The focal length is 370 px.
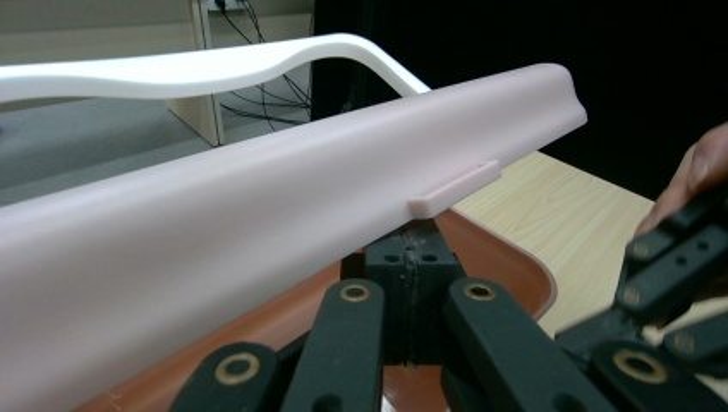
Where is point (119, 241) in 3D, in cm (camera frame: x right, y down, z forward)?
(-4.0, 0.6, 6.0)

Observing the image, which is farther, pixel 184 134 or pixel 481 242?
pixel 184 134

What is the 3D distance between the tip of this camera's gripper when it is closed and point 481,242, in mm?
123

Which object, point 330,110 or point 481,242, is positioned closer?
point 481,242

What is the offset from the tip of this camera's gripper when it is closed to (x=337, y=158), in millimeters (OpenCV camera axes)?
(-15, -18, -32)

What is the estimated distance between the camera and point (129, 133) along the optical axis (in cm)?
178.9

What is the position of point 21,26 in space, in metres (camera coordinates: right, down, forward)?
(-1.008, -0.530, 1.093)

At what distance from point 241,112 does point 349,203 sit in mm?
2031

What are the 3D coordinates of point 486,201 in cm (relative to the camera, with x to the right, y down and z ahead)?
(15.4, -0.6, 46.6)

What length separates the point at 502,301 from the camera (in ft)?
0.225

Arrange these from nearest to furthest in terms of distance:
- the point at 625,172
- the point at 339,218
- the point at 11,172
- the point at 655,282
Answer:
the point at 339,218 < the point at 655,282 < the point at 625,172 < the point at 11,172

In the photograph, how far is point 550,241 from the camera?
1.373 feet

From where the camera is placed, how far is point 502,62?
1.095m

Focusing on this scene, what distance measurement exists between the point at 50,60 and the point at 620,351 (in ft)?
5.254

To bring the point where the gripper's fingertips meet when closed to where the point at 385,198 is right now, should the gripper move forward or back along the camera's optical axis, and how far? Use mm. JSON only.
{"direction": "back", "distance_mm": 24}

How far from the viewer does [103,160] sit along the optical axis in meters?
1.586

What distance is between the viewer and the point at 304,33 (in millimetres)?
1690

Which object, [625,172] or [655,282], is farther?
[625,172]

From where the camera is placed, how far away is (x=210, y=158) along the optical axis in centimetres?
7.1

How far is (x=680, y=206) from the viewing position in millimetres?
148

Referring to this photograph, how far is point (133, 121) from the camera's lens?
6.212ft

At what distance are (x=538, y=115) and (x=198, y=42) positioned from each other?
5.133 feet

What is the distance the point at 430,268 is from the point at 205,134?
6.168ft

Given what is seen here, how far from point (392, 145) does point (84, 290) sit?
6.6 centimetres

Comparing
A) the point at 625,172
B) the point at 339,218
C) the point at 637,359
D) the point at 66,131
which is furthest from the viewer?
the point at 66,131

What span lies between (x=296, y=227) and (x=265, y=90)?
202.5cm

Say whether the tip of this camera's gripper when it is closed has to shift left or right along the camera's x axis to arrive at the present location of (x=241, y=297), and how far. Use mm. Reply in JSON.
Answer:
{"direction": "left", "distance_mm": 33}
